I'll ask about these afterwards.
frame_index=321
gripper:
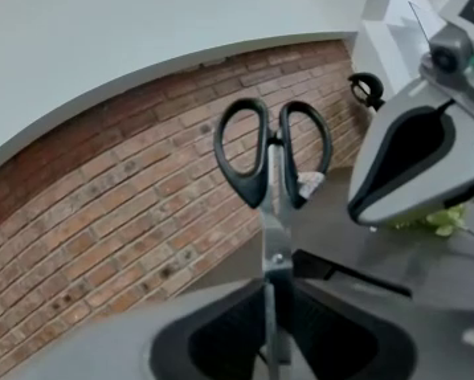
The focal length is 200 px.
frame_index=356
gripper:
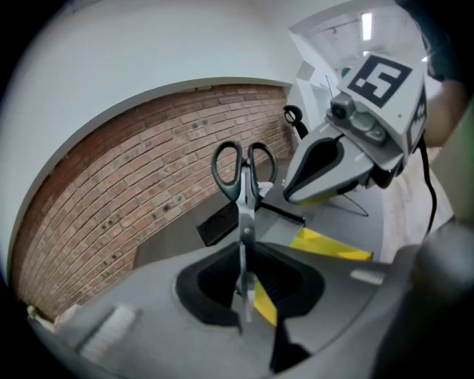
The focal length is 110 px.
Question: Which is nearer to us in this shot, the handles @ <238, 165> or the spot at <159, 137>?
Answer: the handles @ <238, 165>

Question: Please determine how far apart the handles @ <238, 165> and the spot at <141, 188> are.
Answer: approx. 26.1 inches

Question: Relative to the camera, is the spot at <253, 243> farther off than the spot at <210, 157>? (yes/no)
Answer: no

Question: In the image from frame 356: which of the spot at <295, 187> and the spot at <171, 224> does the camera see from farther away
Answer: the spot at <171, 224>

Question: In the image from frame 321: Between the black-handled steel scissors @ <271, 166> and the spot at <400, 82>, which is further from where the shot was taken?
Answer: the spot at <400, 82>

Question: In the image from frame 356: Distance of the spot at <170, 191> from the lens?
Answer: approx. 23.2 inches

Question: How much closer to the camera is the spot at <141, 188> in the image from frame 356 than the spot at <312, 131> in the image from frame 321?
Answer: 16.6 inches

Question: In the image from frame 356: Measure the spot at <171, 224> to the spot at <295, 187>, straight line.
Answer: approx. 27.4 inches

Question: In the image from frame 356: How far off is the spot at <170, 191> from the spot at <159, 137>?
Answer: approx. 12.4 inches

